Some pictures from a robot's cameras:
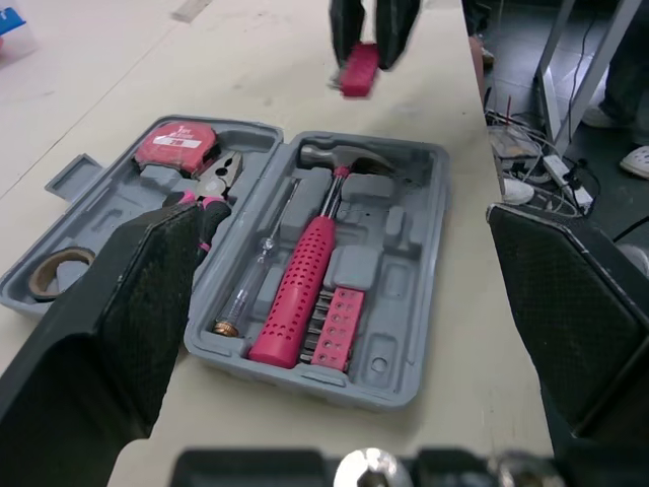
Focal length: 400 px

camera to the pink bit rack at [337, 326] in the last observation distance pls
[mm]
203 mm

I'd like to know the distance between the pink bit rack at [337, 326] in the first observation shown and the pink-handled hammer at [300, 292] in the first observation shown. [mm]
27 mm

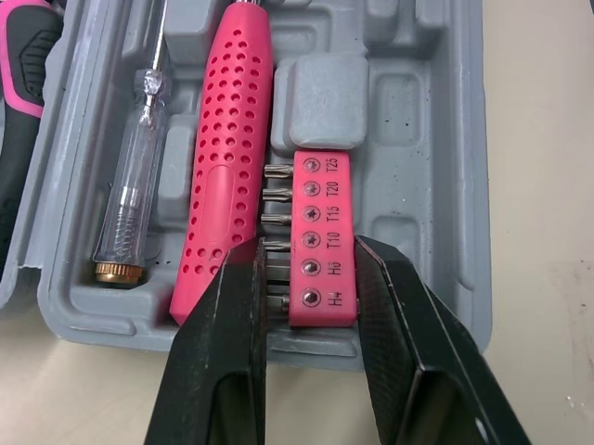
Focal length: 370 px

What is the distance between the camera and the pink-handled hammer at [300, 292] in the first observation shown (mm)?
213 mm

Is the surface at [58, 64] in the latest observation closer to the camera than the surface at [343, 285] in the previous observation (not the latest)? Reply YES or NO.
YES

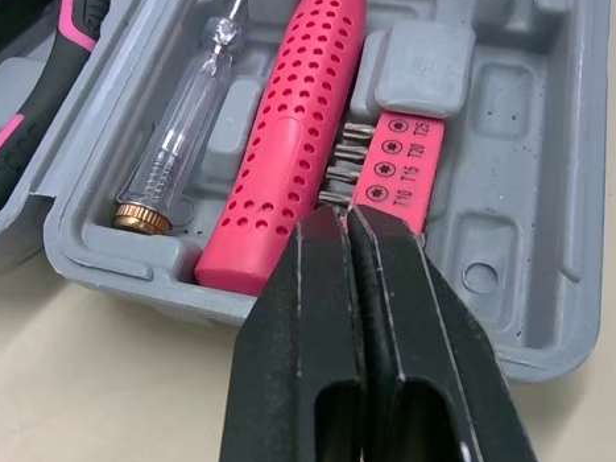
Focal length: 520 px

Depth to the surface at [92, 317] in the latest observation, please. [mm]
135 mm

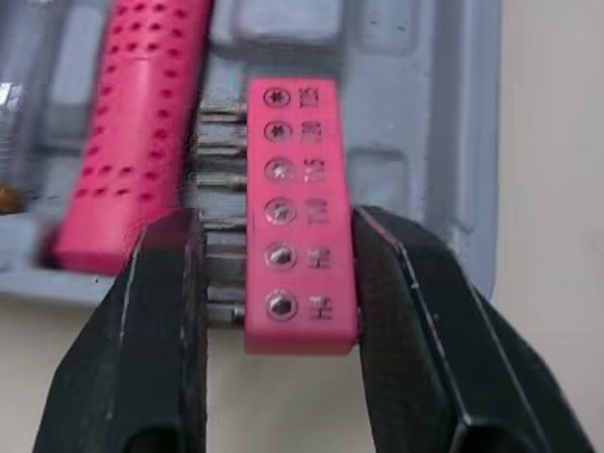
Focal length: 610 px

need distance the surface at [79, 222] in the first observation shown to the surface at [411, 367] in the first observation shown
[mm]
242 mm

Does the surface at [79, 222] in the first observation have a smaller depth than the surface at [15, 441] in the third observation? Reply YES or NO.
NO

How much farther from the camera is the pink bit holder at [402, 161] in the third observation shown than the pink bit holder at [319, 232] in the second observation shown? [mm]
26 mm

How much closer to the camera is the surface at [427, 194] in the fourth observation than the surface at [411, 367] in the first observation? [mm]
57 mm

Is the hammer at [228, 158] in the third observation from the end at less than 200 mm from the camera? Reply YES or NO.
YES

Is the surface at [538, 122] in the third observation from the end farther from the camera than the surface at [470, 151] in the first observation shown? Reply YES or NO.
NO

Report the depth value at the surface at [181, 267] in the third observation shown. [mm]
113 mm

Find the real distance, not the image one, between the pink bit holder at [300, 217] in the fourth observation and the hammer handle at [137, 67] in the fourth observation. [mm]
53 mm

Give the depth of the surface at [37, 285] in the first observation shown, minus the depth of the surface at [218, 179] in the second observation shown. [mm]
139 mm

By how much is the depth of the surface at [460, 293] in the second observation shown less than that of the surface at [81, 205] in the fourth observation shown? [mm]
27 mm

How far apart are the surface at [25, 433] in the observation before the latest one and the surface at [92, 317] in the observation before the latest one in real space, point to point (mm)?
31 mm

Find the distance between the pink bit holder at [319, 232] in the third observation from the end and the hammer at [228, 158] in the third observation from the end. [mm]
34 mm

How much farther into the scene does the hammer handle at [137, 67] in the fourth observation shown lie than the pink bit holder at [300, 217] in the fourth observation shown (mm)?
26 mm

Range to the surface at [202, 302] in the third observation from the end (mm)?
69 mm

